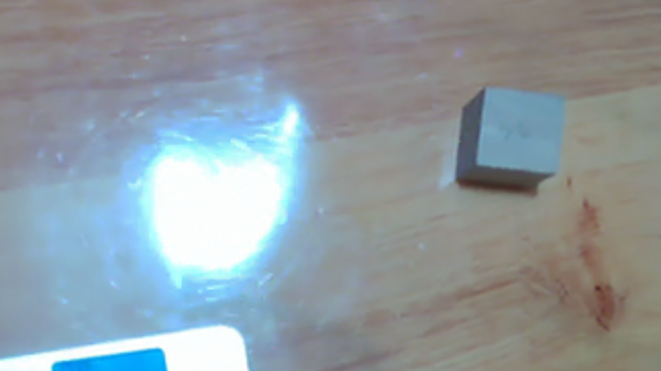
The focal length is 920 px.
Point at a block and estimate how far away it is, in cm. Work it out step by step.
Position in the image: (513, 119)
Endpoints: (461, 132), (561, 142)
Span in pixels = sqrt((561 - 461)^2 + (142 - 132)^2) = 100 px
Actual span ≈ 3.7 cm
Distance from the camera = focal length * actual span / span in pixels = 920 * 3.7 / 100 = 34.0 cm
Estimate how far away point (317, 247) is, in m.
0.366
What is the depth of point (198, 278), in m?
0.364
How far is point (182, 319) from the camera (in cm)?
36.4
